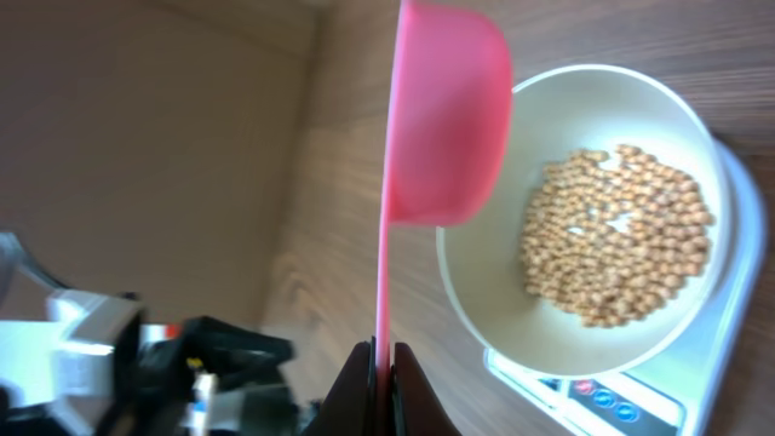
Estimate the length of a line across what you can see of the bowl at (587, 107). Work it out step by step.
True size ≈ 15.6 cm
Edge pixels: (518, 364), (667, 89)
Size in pixels = sqrt((667 - 518)^2 + (364 - 89)^2) = 313 px
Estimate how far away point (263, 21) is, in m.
0.859
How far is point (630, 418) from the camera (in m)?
0.241
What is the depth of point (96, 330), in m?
0.208
